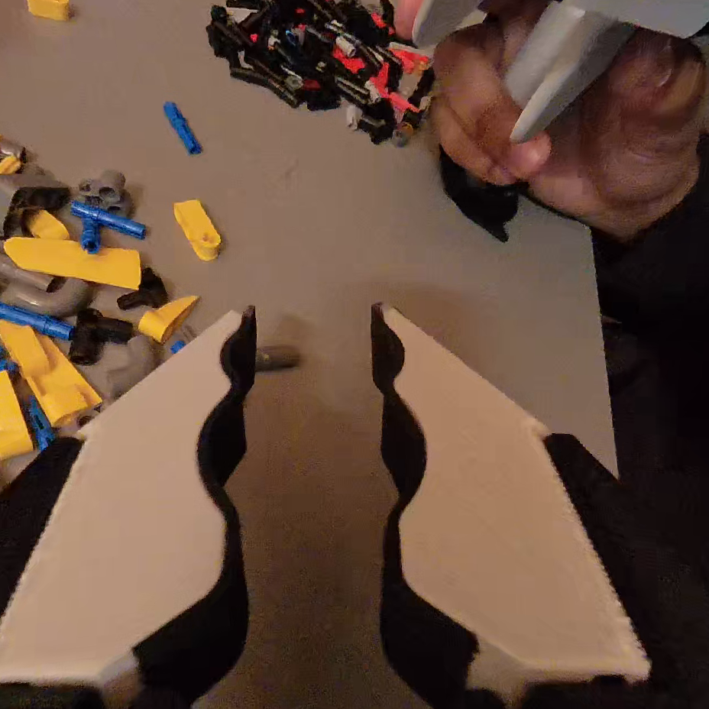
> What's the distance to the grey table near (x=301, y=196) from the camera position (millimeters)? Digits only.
244
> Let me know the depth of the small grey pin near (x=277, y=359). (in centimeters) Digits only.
20
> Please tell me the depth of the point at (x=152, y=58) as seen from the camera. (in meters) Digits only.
0.26
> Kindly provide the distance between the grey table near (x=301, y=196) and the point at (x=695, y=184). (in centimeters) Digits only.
17
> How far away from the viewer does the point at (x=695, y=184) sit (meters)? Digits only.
0.28
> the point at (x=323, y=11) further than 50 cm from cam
no
